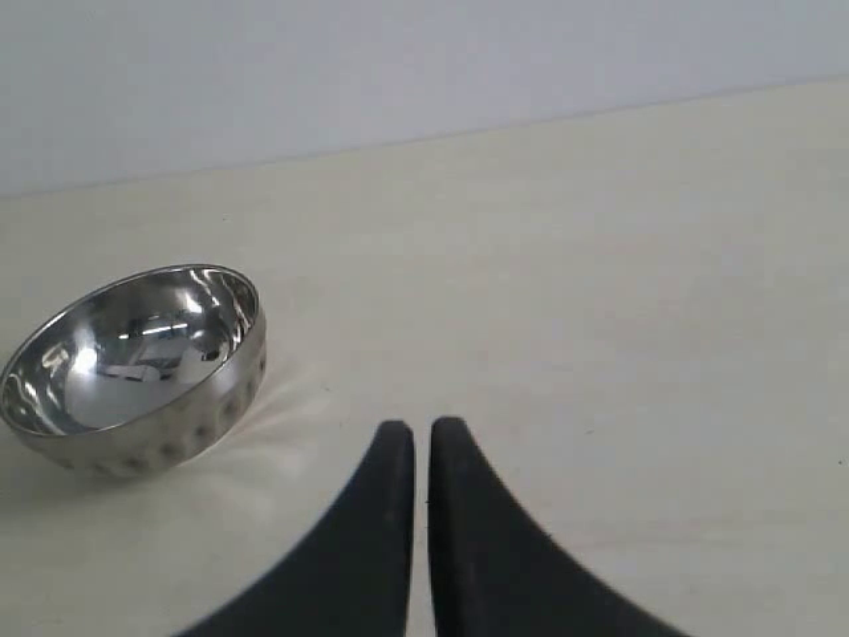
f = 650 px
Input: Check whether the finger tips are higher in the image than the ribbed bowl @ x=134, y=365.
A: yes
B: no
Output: B
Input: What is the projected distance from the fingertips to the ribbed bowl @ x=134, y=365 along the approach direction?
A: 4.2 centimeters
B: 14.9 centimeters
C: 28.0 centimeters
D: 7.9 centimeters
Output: C
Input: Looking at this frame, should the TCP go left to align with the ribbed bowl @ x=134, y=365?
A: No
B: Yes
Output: B
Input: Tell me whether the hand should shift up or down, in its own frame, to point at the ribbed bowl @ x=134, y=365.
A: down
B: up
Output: A
